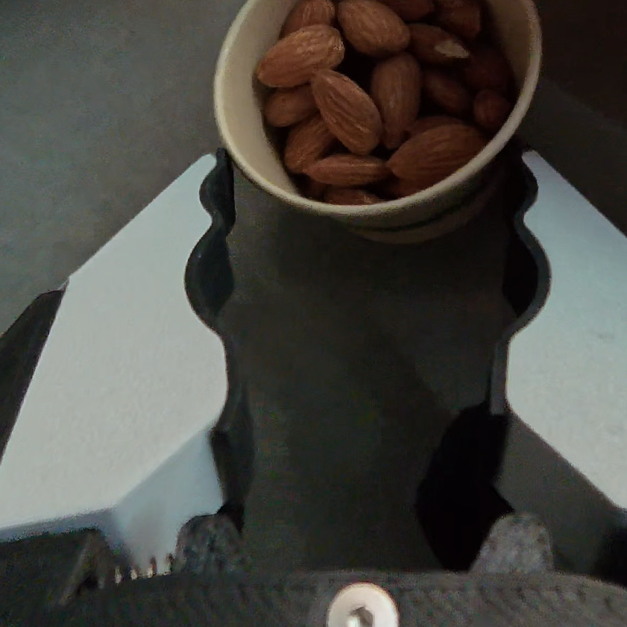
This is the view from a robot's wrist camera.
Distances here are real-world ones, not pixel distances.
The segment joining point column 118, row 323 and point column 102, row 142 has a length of 14.4 cm.
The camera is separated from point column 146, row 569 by 7.5 cm.
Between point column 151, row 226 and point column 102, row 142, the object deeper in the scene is point column 102, row 142.
